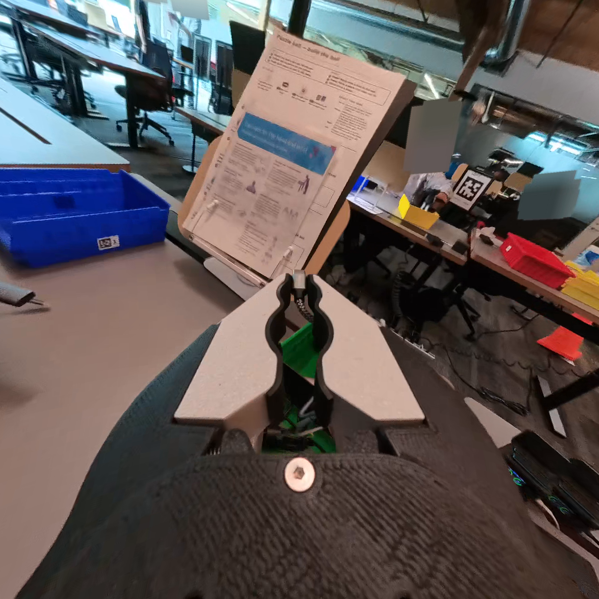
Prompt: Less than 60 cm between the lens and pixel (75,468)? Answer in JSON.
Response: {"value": true}

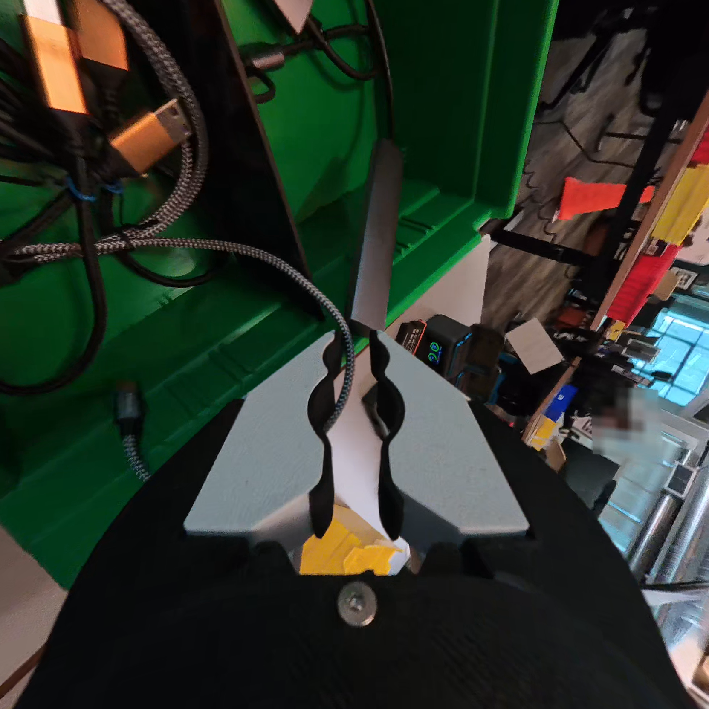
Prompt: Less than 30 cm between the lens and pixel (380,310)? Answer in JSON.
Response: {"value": true}

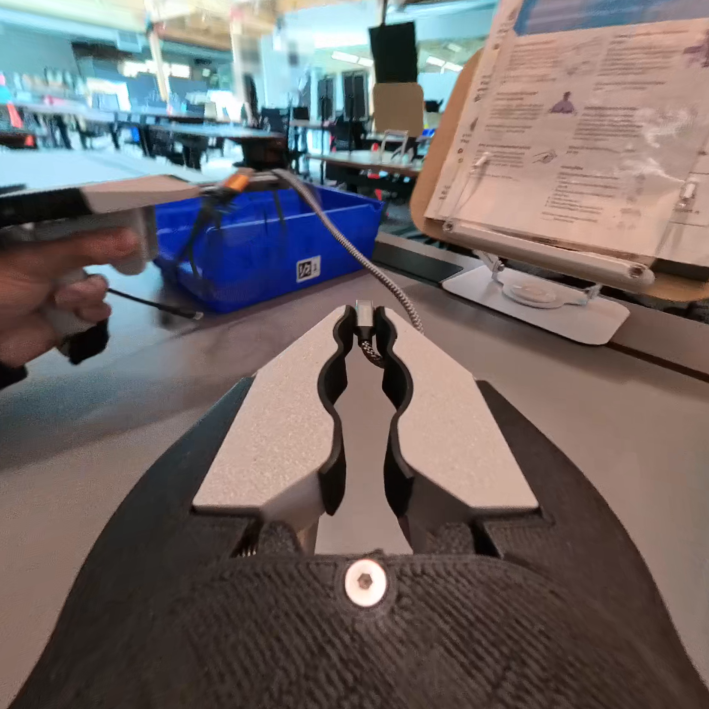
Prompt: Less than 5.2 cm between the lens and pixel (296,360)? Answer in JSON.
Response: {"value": false}

